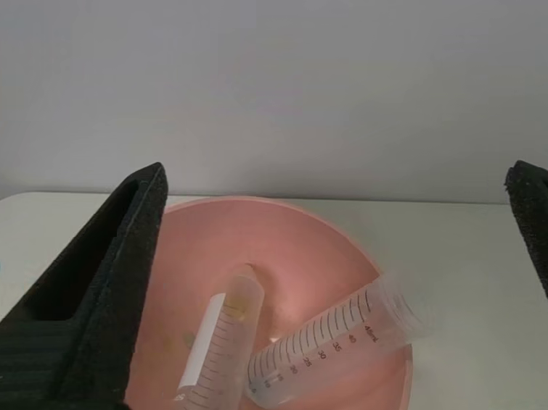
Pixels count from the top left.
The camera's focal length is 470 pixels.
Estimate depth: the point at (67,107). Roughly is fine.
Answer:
Roughly 28 centimeters from the viewpoint.
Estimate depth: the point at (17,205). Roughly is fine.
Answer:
Roughly 33 centimeters from the viewpoint.
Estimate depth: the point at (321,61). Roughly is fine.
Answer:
Roughly 26 centimeters from the viewpoint.
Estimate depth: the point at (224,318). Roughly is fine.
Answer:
Roughly 25 centimeters from the viewpoint.
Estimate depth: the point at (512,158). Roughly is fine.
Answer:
Roughly 33 centimeters from the viewpoint.
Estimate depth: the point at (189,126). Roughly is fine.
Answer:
Roughly 30 centimeters from the viewpoint.
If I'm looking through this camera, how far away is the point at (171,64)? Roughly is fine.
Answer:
26 centimeters from the camera.
